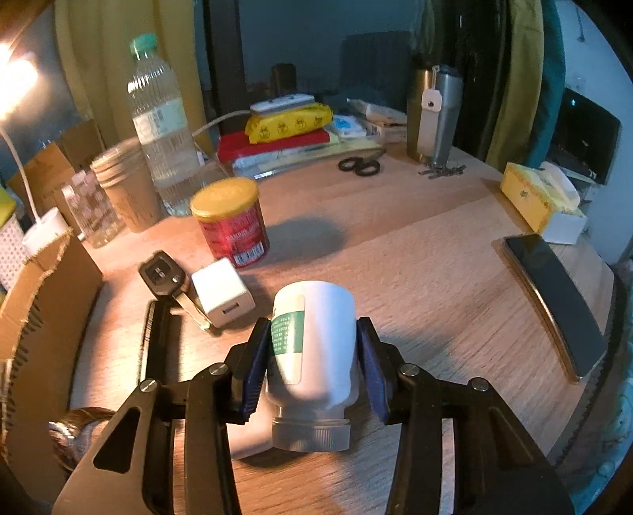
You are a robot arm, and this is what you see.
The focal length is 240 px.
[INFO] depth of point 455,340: 5.5 inches
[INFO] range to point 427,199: 10.3 inches
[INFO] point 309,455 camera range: 3.9 inches
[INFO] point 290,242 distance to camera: 8.8 inches
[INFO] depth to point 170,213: 10.8 inches
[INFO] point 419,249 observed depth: 8.0 inches
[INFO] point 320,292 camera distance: 4.3 inches
